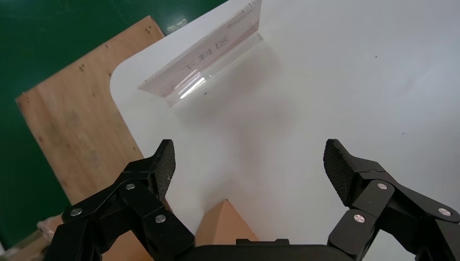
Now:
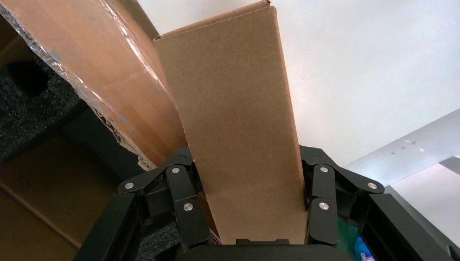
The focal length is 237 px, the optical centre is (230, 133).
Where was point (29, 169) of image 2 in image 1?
out of view
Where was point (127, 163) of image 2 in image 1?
out of view
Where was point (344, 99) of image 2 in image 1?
out of view
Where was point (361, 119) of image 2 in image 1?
out of view
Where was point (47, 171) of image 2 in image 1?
out of view
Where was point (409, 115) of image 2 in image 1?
out of view
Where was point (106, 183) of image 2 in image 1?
out of view
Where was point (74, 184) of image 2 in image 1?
out of view
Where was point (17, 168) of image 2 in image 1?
out of view
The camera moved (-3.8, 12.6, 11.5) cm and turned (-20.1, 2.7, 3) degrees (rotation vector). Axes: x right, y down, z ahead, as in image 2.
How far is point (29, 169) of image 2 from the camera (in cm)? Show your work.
In image 1: out of view, so can't triangulate
Depth ≈ 36.5 cm
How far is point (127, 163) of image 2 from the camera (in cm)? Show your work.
In image 1: out of view, so can't triangulate
Depth ≈ 43.3 cm
